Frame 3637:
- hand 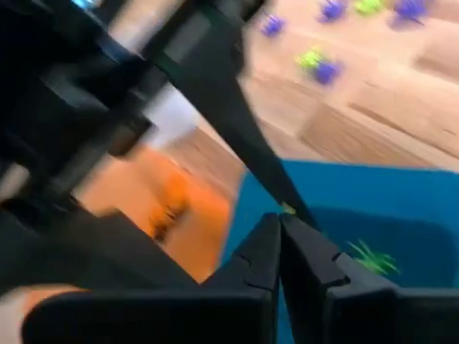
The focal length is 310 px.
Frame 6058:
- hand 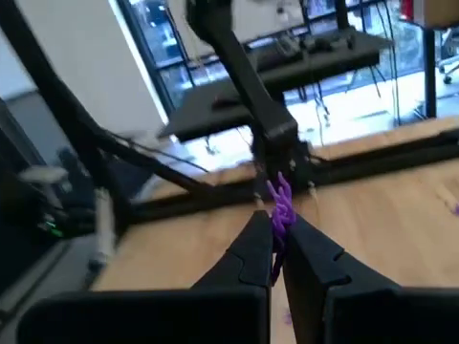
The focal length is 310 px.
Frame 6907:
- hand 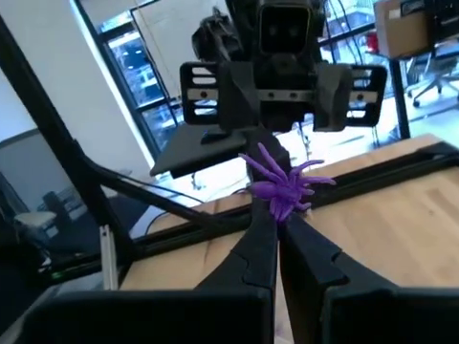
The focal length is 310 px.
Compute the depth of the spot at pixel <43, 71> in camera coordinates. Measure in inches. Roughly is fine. About 123 inches
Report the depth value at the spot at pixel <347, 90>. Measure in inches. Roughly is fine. About 10 inches
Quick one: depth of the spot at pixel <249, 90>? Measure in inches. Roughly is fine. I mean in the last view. About 9 inches
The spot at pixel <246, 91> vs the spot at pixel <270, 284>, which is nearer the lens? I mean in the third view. The spot at pixel <270, 284>
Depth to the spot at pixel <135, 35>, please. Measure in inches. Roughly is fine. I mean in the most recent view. About 128 inches
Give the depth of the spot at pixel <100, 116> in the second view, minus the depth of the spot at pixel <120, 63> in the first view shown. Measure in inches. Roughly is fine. 131 inches
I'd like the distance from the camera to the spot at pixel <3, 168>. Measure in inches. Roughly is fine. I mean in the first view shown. About 4 inches
